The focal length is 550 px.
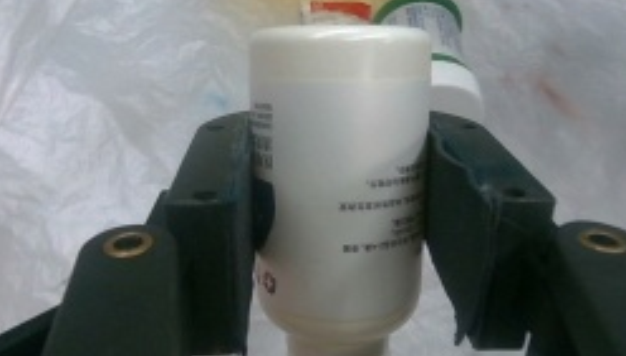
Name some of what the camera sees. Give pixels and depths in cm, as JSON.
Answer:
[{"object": "small white dropper bottle", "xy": [342, 180], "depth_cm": 8.4}]

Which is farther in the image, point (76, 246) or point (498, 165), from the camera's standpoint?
point (76, 246)

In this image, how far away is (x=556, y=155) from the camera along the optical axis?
231 mm

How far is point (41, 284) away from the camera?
0.175 m

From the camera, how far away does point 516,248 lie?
0.069 m

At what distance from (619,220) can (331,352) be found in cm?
16.8

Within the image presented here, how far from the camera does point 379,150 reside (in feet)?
0.277

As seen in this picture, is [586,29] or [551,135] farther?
[586,29]

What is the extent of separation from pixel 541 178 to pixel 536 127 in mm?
27

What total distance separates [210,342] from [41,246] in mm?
128

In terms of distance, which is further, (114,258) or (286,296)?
(286,296)

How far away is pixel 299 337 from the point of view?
0.322 ft

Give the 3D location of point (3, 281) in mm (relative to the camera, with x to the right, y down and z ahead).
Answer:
(-99, 33, 173)

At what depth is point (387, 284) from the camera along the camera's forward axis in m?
0.094

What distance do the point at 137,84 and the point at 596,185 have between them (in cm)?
19.3

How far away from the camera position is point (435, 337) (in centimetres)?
18.1

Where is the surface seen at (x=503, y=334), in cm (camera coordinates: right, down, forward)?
(2.6, 2.1, 7.3)

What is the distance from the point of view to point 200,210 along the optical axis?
70 millimetres
